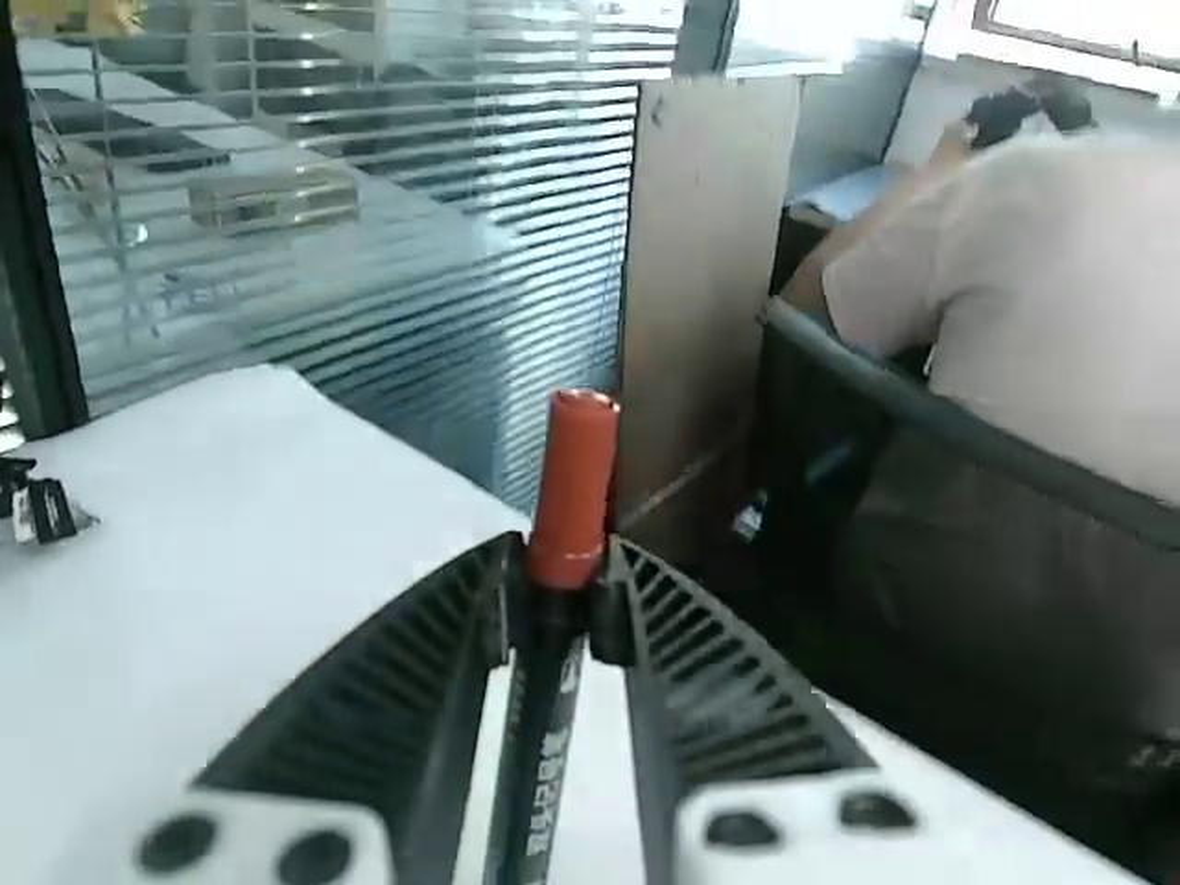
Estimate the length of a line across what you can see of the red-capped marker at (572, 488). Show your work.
Physical size: about 1.1 cm
Edges: (540, 484), (609, 494)
Apparent size = sqrt((609 - 540)^2 + (494 - 484)^2) = 70 px
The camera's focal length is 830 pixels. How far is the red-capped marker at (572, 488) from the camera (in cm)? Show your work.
Depth = focal length * physical size / apparent size = 830 * 1.1 / 70 = 13.0 cm
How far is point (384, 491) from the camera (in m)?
0.646
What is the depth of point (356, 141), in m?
0.784
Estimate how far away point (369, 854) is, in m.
0.072
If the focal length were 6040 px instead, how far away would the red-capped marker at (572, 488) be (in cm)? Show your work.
Depth = focal length * physical size / apparent size = 6040 * 1.1 / 70 = 94.9 cm
